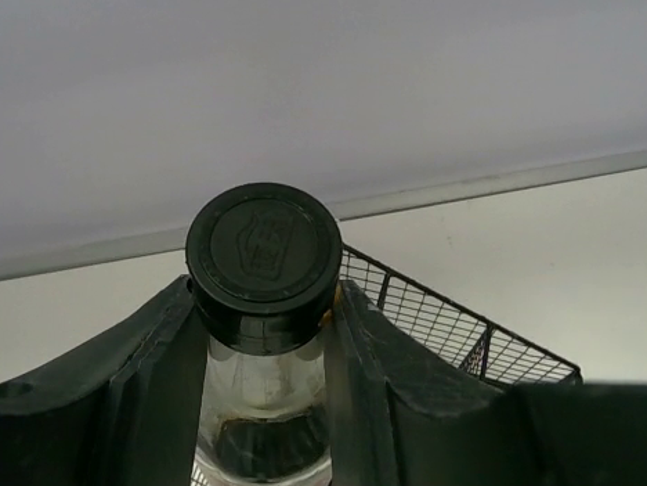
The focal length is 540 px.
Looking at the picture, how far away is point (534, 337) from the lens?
1.705ft

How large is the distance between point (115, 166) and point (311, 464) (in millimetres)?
408

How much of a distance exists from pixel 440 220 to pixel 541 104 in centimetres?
15.0

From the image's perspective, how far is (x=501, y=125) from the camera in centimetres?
55.6

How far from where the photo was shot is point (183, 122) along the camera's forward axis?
463 millimetres

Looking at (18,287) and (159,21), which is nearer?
(159,21)

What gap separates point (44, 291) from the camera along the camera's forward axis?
1.790 ft

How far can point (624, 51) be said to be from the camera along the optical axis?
1.638 feet

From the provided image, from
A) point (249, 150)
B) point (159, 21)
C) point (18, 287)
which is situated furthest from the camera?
point (18, 287)

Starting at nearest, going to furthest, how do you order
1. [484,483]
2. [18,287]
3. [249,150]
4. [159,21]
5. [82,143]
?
[484,483], [159,21], [82,143], [249,150], [18,287]

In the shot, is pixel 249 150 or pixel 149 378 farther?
pixel 249 150

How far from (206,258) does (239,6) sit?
1.066 feet

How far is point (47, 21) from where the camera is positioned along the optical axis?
35.3 cm

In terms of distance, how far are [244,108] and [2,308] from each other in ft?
1.081

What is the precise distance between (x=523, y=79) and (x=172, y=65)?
1.037ft

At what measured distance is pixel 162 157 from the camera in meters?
0.495

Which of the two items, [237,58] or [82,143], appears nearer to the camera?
[237,58]

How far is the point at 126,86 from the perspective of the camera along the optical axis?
16.39 inches

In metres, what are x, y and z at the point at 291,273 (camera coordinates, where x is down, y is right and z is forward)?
(0.006, -0.006, 0.104)

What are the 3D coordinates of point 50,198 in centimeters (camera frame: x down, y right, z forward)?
(-4.4, -26.9, 51.2)

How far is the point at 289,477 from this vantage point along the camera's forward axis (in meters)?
0.159

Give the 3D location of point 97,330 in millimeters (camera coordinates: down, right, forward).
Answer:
(87, -225, 525)

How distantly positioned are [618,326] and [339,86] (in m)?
0.342
